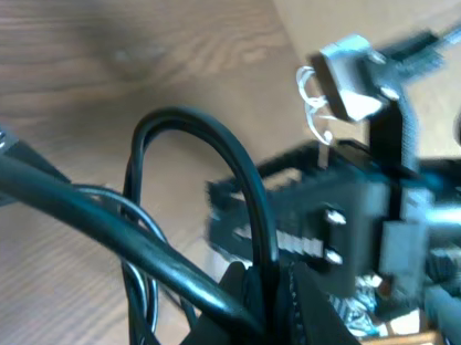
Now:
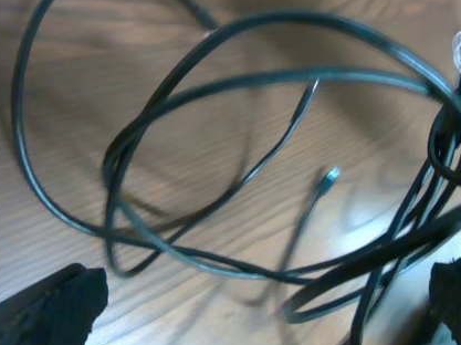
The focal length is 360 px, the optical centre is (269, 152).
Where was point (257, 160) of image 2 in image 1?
hidden
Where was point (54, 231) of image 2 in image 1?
out of view
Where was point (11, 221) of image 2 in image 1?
out of view
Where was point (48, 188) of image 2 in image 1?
out of view
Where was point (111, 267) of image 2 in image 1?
out of view
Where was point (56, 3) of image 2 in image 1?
out of view
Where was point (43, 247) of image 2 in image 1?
out of view
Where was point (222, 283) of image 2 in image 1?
out of view
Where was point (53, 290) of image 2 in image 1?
on the gripper
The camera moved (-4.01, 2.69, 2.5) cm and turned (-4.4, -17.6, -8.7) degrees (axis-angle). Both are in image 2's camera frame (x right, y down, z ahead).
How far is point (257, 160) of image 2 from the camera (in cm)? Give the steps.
Same point in image 1: hidden, so can't triangulate
Depth by eye ≈ 31.6 cm
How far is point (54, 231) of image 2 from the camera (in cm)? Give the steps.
Same point in image 1: out of view, so can't triangulate
Depth by eye ≈ 20.5 cm
